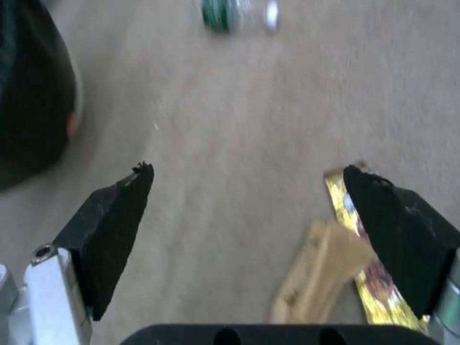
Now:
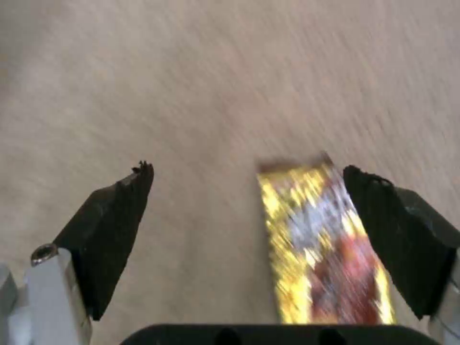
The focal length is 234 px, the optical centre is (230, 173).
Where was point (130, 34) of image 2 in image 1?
[243, 104]
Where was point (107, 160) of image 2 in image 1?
[244, 172]
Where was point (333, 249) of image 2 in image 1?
hidden
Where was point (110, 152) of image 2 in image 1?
[245, 167]
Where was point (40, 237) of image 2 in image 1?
[218, 215]
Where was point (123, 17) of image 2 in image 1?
[238, 96]
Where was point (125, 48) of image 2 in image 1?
[242, 112]
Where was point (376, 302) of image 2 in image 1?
hidden
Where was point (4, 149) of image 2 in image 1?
[190, 176]
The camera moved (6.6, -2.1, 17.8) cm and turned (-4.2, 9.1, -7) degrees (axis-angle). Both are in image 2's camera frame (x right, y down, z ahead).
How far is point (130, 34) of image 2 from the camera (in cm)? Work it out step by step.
Match in image 1: (243, 104)
Lens distortion: small, but non-square pixels can throw off triangulation
Estimated depth ≈ 21.9 cm
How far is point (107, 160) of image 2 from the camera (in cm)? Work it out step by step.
Match in image 1: (244, 172)
Lens distortion: small
Corrected for the turn = (244, 172) rotated by (4.2, -9.1, 7) degrees = (208, 154)
Shift in x = 208 - 107 = 101 px
Pixels from centre = 208 - 230 = -22 px
Depth = (focal length * move right - pixels from centre * move ahead) / shift = (234 * 6.6 - (-22) * 17.8) / 101 = (1544.4 - (-391.6)) / 101 = 1936 / 101 = 19.2 cm
